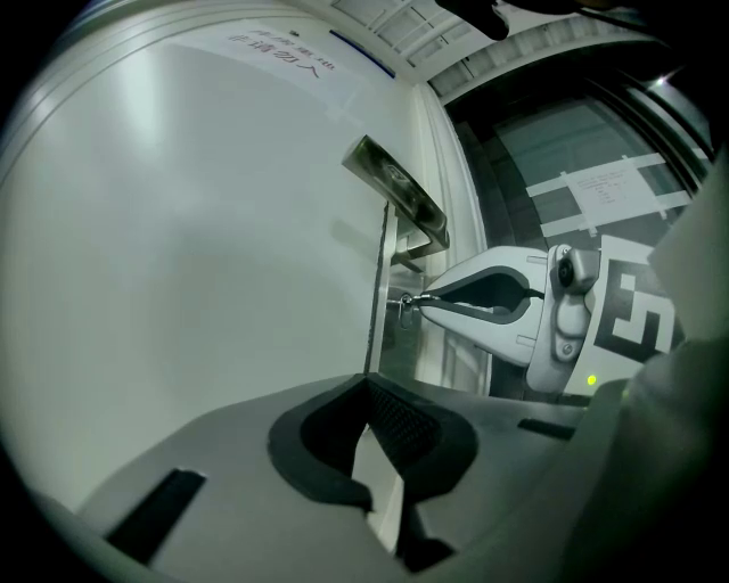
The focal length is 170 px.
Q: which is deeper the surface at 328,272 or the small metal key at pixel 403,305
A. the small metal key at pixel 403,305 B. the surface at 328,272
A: A. the small metal key at pixel 403,305
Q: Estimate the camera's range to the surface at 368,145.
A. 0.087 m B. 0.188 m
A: A. 0.087 m
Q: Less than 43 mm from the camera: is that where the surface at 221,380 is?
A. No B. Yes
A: A. No
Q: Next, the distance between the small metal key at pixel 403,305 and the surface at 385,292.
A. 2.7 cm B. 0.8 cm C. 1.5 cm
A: A. 2.7 cm
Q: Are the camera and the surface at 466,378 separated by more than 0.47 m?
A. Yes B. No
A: B. No
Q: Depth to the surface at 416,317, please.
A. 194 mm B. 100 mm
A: A. 194 mm
